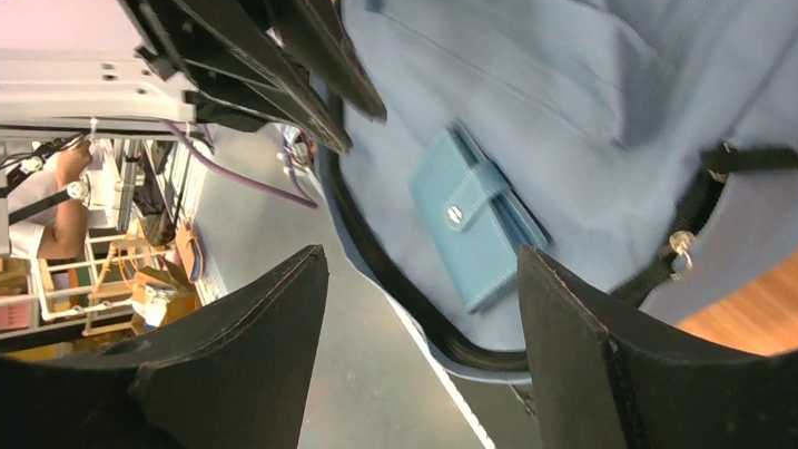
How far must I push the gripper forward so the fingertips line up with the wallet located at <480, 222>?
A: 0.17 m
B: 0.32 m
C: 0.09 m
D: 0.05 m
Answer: C
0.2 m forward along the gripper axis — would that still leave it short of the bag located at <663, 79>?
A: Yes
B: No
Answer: B
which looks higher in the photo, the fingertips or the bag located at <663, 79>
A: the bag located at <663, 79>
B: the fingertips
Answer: A
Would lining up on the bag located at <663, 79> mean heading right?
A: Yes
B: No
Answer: A
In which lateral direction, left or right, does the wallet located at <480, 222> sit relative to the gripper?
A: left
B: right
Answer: B
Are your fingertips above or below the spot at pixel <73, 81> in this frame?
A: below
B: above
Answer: A
